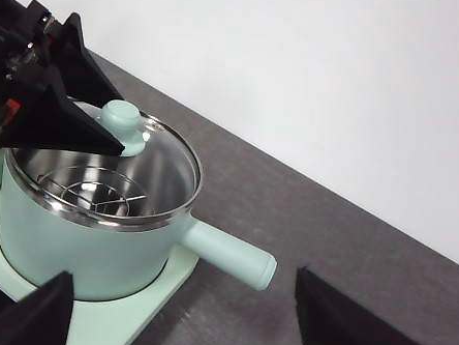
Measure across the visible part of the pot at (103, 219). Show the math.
Actual span ≈ 15.2 cm
Edge pixels: (127, 103), (139, 289)
Span in the image = √((139 − 127)² + (289 − 103)²) = 186 px
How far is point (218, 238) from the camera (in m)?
0.38
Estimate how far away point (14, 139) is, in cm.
32.6
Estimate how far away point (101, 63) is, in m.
0.84
